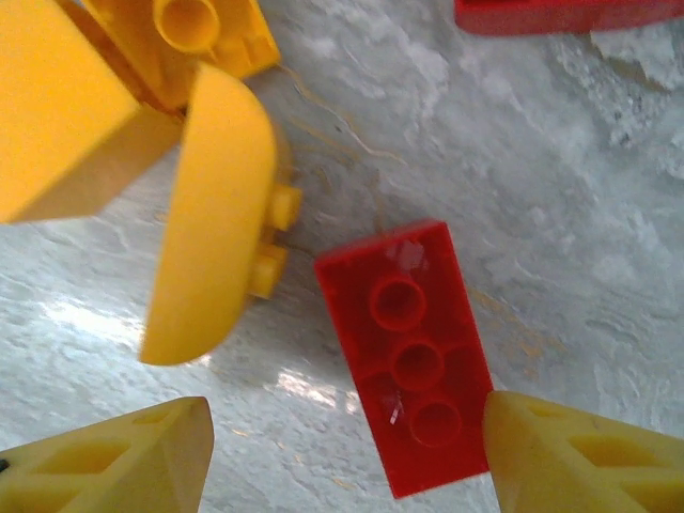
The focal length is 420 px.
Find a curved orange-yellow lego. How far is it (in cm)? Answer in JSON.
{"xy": [208, 224], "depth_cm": 8.4}
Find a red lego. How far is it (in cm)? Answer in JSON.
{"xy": [412, 352], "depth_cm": 10.2}
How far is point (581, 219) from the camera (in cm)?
11.6
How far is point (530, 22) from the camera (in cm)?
9.9
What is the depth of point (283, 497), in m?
0.128
